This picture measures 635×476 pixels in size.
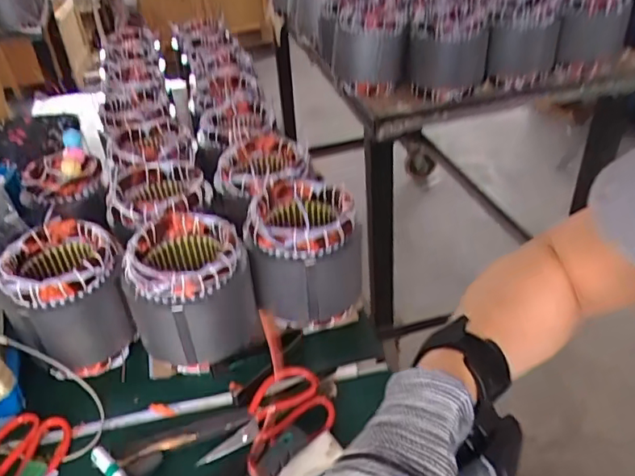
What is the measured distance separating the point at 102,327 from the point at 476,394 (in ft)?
1.627

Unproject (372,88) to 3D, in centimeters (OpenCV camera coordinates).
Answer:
(11.4, -31.5, 115.9)

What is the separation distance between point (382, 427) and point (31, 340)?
517 millimetres

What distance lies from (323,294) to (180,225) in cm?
20.4

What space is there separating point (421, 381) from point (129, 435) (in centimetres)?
46.5

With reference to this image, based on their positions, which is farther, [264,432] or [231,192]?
[231,192]

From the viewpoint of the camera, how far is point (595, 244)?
37.3cm

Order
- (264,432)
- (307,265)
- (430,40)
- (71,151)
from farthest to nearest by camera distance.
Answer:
(430,40) → (71,151) → (307,265) → (264,432)

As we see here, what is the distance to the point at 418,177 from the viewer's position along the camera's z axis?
232.2 centimetres

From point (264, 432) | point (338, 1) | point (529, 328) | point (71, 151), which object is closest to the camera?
point (529, 328)

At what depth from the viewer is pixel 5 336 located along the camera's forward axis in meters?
0.600

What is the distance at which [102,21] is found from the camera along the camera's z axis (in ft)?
7.422

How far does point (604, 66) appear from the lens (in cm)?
117.2

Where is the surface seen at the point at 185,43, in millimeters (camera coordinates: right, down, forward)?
(-301, -444, 1232)

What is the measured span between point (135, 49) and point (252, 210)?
668 millimetres

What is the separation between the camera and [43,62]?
165.6cm

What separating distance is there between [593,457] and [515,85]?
903mm

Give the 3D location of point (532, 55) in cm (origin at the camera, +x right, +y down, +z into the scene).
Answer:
(44.5, -37.9, 116.3)

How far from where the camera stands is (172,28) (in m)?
1.172

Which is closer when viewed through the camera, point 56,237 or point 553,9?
point 56,237

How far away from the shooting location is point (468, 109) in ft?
3.727

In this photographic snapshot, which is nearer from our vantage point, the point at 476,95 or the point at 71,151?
the point at 71,151

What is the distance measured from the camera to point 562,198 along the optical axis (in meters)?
2.542
